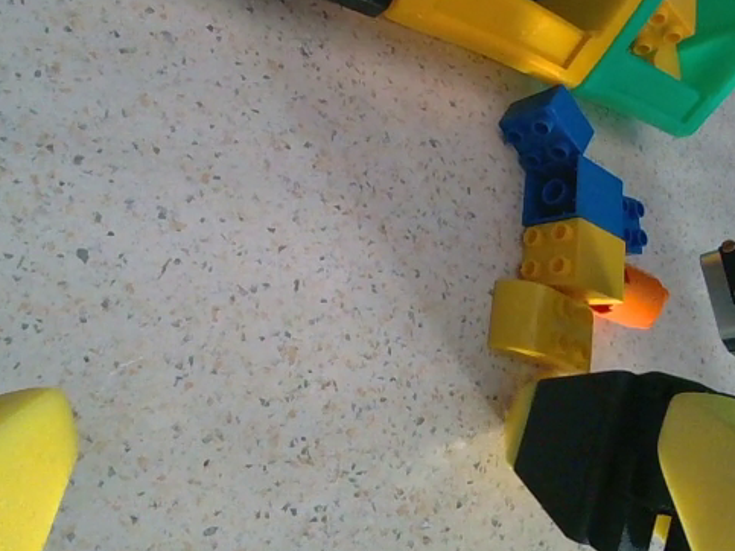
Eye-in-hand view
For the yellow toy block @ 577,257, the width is 0.05 m.
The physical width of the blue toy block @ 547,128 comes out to 0.04 m.
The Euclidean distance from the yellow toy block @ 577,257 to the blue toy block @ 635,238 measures 0.07 m.
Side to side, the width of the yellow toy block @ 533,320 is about 0.03 m.
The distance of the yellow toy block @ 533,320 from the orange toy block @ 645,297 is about 0.08 m.
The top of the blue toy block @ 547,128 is 0.03 m above the work surface.
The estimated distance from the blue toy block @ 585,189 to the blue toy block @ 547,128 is 0.03 m.
